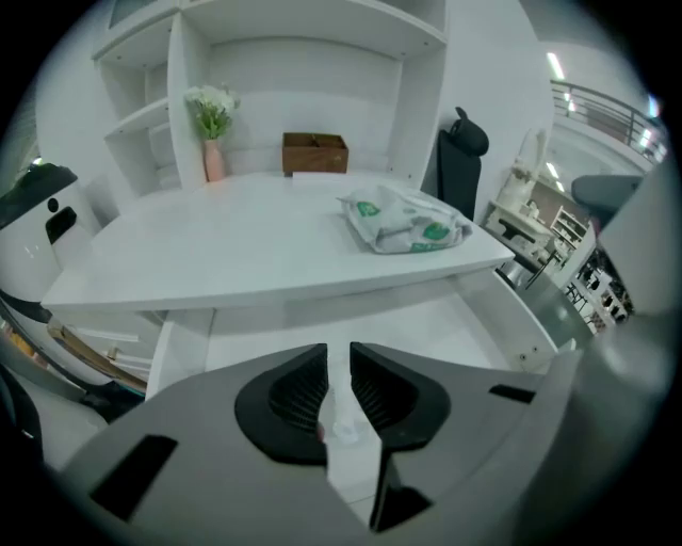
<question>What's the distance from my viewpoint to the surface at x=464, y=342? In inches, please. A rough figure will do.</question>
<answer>Depth: 9 inches.</answer>
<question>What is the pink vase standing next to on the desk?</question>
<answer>It stands next to the upright side of the white shelving, to the left of the brown box.</answer>
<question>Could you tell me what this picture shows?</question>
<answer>A gripper's two dark-padded jaws are in front of a white desk with an open drawer, with shelves, flowers, a brown box and a crumpled package with green markings behind.</answer>
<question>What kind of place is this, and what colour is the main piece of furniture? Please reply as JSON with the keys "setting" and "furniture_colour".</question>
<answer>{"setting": "indoors", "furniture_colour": "white"}</answer>
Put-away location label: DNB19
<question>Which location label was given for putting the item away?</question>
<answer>DNB19</answer>
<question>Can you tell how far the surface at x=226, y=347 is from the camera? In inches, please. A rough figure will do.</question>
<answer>About 7 inches.</answer>
